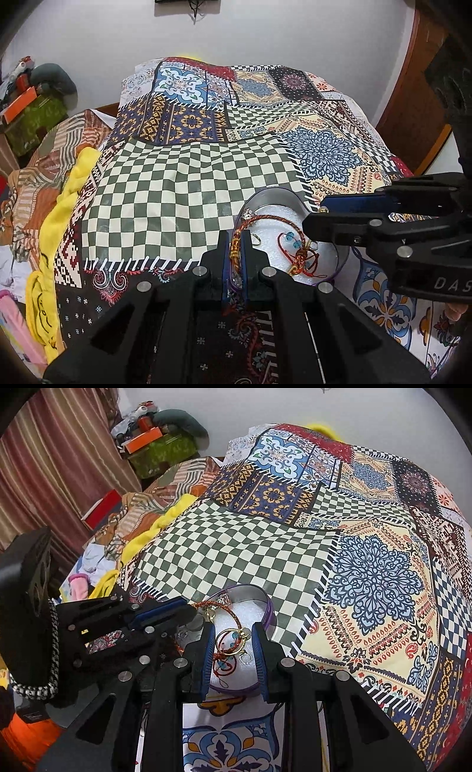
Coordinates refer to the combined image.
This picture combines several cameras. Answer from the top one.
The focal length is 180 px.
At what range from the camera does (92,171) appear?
0.24 metres

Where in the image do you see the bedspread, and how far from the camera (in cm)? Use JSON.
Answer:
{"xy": [183, 189], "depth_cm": 19.3}

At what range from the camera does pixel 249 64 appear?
41.98 inches

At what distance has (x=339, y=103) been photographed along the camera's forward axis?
49.6 centimetres

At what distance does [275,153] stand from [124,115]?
1.057 feet

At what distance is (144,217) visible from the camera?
0.16m

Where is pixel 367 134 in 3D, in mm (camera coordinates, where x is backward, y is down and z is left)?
(-425, -170, -398)

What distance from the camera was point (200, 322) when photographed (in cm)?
11.2

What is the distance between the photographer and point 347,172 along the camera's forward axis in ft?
0.71

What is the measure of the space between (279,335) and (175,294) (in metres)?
0.04

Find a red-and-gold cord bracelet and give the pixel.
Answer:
(267, 218)

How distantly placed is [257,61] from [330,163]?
1203mm

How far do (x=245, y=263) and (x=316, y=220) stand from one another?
49 mm

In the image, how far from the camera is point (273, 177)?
212mm

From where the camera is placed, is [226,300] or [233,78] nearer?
[226,300]

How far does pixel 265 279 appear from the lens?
0.07 metres

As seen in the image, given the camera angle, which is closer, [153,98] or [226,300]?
[226,300]

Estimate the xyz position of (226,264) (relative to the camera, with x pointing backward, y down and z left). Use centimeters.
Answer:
(-8.6, 3.7, 0.5)

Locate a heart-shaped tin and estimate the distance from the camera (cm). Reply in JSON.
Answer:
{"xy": [274, 197], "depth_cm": 16.8}

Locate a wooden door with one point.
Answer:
(419, 97)

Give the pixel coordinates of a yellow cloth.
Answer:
(56, 212)
